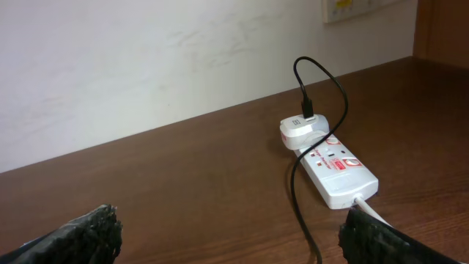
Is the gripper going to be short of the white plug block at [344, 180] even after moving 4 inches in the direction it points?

Yes.

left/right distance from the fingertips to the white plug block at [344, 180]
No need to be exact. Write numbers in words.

Five inches right.

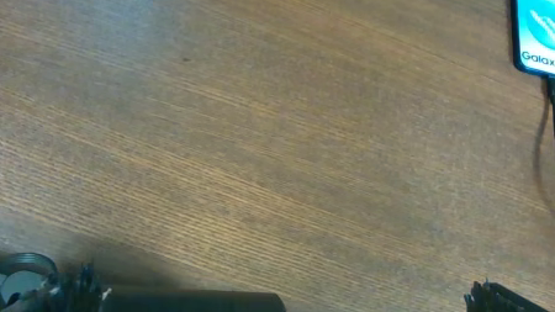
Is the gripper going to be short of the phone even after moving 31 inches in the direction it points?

No.

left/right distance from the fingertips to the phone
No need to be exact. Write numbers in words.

Ten inches right.

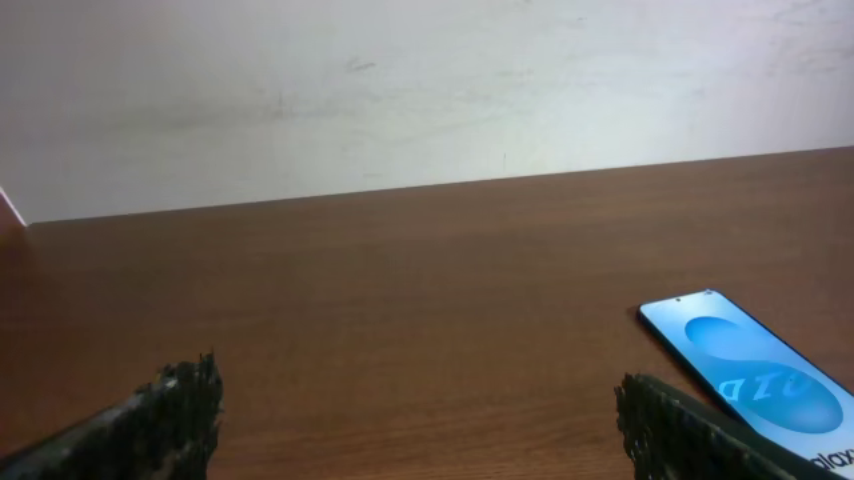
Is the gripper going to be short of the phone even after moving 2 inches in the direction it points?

Yes.

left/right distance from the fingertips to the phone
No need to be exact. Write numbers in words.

Nine inches right.

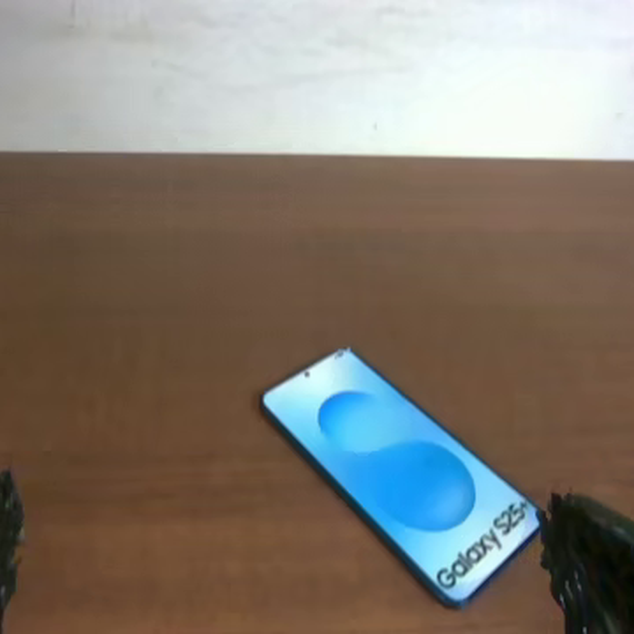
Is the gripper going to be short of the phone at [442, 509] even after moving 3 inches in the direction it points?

Yes.

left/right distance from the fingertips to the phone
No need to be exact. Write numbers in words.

Three inches right.

